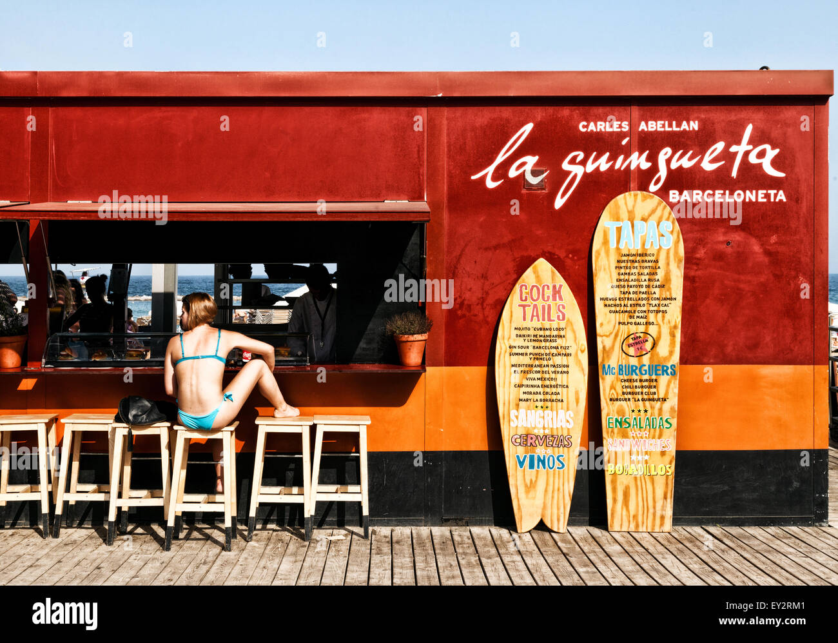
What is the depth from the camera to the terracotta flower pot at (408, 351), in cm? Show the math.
Opposite edges: (393, 335), (427, 335)
True size across the line of sight ~ 23.3 cm
Apparent size = 427 - 393 = 34 px
Focal length ~ 740 px
Distance from the camera = focal length * true size / apparent size = 740 * 23.3 / 34 = 507.1 cm
